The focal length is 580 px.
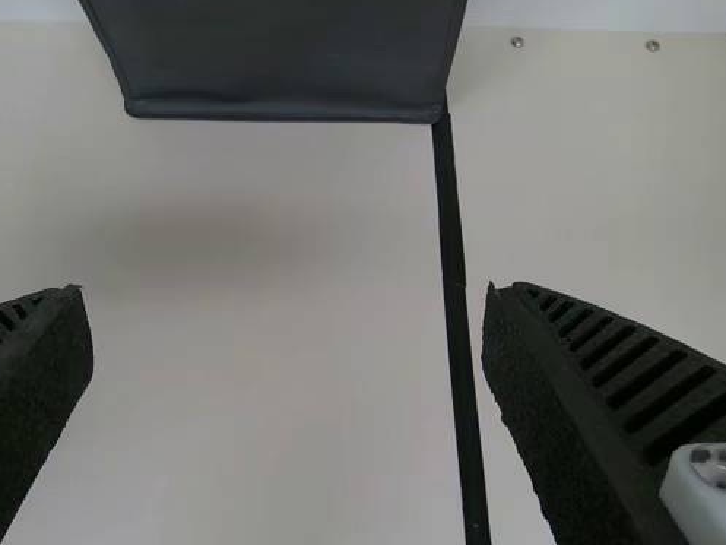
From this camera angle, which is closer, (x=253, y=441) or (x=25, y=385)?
(x=25, y=385)

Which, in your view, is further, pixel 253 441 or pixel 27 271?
pixel 27 271

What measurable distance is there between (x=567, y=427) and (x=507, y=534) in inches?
14.26

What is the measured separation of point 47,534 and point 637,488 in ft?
1.385

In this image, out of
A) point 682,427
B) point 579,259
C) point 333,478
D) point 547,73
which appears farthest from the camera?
point 547,73

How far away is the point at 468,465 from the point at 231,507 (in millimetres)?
169

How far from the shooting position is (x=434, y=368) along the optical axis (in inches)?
17.44

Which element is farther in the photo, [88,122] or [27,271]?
[88,122]

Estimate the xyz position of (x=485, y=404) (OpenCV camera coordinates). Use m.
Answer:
(0.091, 0.098, 0.435)

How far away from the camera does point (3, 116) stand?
513 mm

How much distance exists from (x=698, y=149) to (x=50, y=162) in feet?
1.952

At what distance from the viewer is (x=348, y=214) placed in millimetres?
494

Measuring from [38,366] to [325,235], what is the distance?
397mm

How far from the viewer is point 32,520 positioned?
1.242 ft

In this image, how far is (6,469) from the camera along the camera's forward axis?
8.0 centimetres

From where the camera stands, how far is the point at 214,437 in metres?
0.411

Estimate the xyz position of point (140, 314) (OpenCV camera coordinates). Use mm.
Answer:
(-176, 33, 444)

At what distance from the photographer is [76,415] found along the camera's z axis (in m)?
0.408

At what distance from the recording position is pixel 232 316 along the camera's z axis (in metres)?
0.449

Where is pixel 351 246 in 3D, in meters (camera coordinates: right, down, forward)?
(-0.010, -0.022, 0.481)

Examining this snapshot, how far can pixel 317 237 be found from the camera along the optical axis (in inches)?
19.00

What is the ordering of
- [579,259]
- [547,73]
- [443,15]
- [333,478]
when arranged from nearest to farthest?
[333,478], [443,15], [579,259], [547,73]

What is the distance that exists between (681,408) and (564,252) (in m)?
0.435
